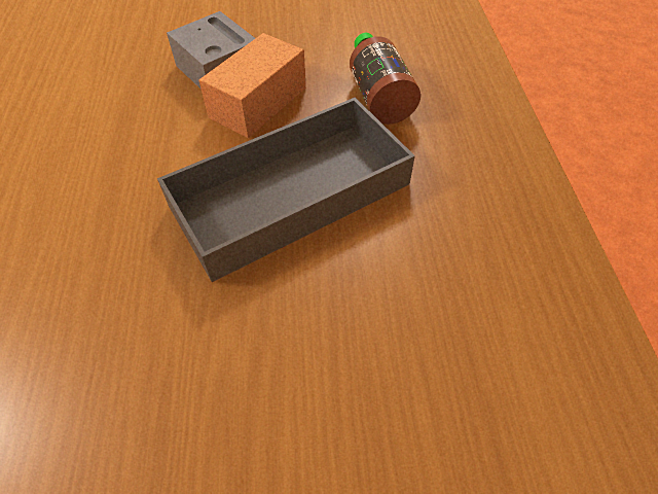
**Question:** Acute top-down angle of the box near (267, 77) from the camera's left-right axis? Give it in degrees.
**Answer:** About 55 deg.

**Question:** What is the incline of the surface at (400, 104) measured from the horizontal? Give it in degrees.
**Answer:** About 90 deg.

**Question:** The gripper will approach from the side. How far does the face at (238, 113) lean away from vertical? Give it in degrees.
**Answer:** About 0 deg.

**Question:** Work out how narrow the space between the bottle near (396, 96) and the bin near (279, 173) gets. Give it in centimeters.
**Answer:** About 1.5 centimeters.

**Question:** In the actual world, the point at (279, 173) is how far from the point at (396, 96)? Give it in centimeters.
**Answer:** About 17.9 centimeters.

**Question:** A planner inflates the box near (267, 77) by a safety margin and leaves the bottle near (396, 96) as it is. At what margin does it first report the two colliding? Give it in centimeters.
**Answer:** About 6.2 centimeters.

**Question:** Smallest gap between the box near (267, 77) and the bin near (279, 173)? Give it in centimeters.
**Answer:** About 5.4 centimeters.

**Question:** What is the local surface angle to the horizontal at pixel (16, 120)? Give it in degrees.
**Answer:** About 0 deg.

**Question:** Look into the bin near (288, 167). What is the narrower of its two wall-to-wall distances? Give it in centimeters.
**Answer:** About 11.4 centimeters.

